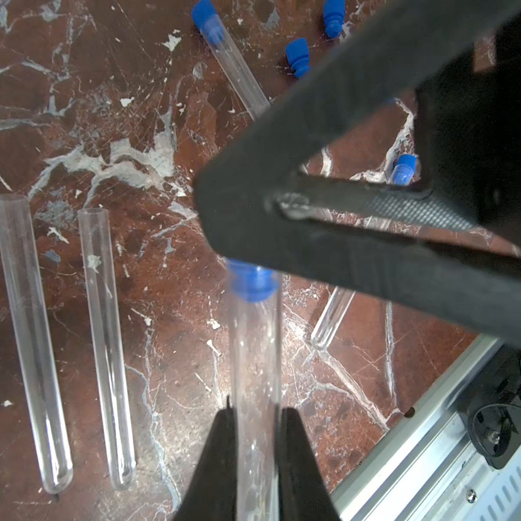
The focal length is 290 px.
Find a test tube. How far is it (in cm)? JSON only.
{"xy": [15, 235], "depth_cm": 16.1}
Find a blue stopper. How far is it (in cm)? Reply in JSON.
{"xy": [296, 49], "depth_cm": 20.6}
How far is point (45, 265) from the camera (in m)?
0.17
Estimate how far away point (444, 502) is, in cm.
24.2
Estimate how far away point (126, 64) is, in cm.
18.3
